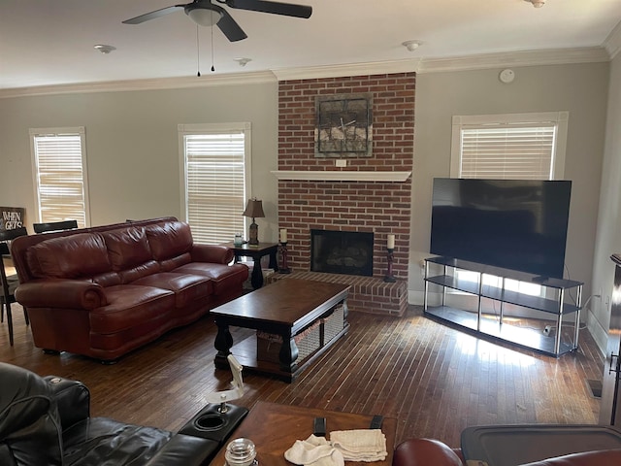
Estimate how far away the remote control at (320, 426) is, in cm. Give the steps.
Opposite edges: (320, 417), (320, 436)
True size parallel to the image plane ≈ 7.8 cm
Size in pixels = 436 - 417 = 19 px
Focal length ≈ 440 px
Depth = focal length × true size / size in pixels = 440 × 7.8 / 19 = 180.6 cm
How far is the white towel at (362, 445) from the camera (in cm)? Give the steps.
Opposite edges: (330, 441), (386, 439)
True size parallel to the image plane ≈ 21.2 cm
Size in pixels = √((386 - 330)² + (441 - 439)²) = 56 px
Depth = focal length × true size / size in pixels = 440 × 21.2 / 56 = 166.6 cm
